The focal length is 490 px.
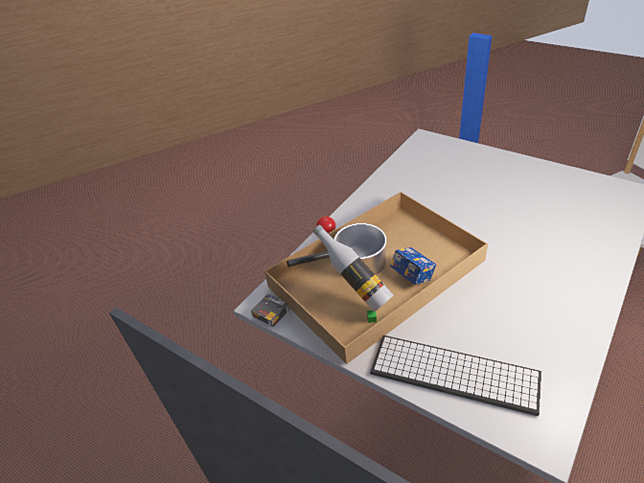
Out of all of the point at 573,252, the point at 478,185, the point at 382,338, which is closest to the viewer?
the point at 382,338

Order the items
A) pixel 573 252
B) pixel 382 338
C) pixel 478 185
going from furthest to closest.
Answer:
1. pixel 478 185
2. pixel 573 252
3. pixel 382 338

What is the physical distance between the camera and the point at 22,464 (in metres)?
2.123

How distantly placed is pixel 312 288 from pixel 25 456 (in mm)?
1530

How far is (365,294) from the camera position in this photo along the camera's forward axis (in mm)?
1420

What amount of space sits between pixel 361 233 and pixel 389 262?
13.8 cm

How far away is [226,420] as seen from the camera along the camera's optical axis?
3.801 ft

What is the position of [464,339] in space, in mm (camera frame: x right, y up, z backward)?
(406, -280, -1387)

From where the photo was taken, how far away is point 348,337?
1.432m

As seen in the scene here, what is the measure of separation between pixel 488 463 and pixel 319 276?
1039 millimetres

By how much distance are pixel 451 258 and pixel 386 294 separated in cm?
34.2

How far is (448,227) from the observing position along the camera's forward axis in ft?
5.509

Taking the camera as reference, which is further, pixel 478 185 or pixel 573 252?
pixel 478 185

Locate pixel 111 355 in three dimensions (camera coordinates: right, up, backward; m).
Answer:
(-1.034, -0.561, -2.503)

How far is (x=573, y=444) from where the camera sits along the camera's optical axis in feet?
3.725

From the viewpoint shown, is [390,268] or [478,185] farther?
[478,185]

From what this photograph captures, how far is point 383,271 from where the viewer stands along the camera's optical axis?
1616mm

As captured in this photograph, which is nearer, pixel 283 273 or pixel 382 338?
pixel 382 338

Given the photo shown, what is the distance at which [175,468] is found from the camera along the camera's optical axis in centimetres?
203.5

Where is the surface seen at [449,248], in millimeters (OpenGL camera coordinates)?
(437, -25, -1666)

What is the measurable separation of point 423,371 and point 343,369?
0.716 feet

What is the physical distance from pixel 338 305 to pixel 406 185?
67.3 cm

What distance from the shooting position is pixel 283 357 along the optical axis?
2.380m
